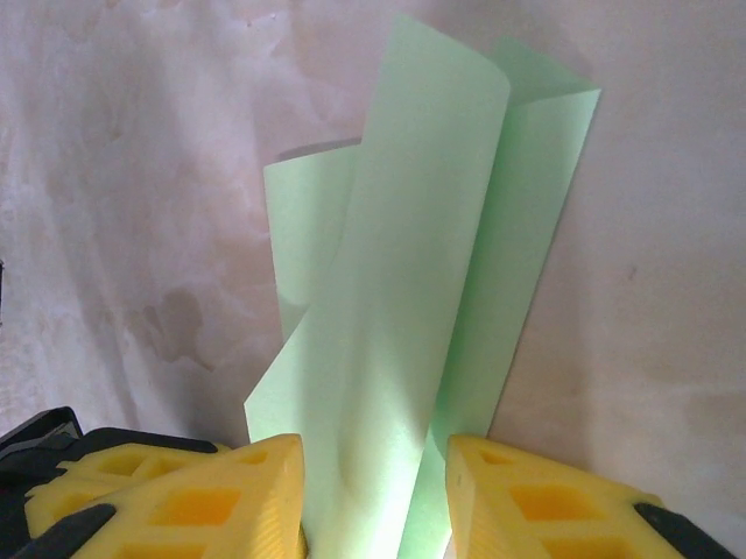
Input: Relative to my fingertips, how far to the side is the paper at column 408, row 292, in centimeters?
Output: 0.6 centimeters to the right
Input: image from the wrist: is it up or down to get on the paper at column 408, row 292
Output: up
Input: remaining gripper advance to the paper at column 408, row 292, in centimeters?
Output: 0.7 centimeters
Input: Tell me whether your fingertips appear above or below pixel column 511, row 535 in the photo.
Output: above
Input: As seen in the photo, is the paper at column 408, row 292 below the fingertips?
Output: no
